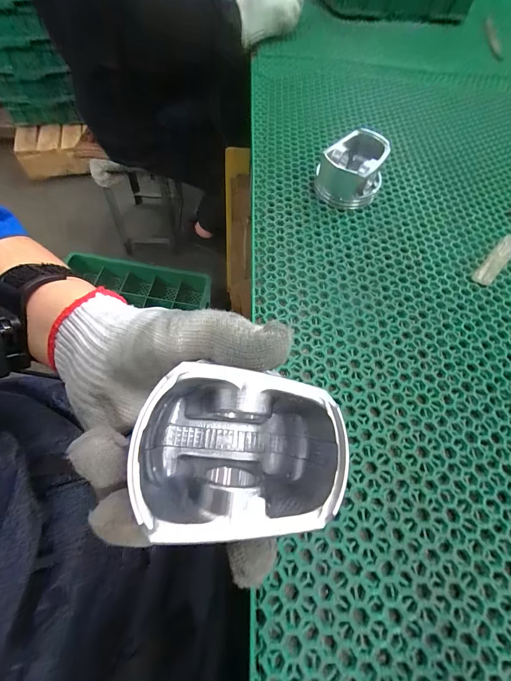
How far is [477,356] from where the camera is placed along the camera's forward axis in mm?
263

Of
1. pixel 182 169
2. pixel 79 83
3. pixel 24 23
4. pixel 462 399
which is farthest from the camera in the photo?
pixel 24 23

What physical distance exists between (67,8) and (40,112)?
0.97 metres

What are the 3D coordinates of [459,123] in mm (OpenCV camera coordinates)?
(368, -392, 530)

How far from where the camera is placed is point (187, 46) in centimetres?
52.0

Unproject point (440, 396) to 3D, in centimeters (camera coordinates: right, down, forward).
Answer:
(15.4, 4.7, 24.4)

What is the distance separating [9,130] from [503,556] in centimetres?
184.4

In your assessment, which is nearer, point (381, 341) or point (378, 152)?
point (381, 341)

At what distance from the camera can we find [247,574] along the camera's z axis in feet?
0.39

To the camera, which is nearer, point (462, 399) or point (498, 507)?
point (498, 507)

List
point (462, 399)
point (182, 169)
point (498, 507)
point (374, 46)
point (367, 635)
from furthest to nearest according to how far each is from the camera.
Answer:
point (182, 169) > point (374, 46) > point (462, 399) > point (498, 507) > point (367, 635)

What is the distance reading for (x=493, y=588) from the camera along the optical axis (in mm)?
186

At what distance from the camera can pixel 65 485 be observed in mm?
250

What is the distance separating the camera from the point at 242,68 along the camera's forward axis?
1.886 ft

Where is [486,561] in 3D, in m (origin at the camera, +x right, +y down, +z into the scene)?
(0.151, 0.145, 0.192)

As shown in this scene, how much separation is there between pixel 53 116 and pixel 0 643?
5.368 feet

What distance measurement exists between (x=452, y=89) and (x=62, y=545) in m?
0.84

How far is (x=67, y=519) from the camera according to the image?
0.24 metres

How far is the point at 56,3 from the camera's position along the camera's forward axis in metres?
0.47

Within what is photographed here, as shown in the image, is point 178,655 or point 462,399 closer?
point 462,399

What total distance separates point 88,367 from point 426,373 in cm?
25.5

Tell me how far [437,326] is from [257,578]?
0.26 m

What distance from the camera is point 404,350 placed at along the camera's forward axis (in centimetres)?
26.2
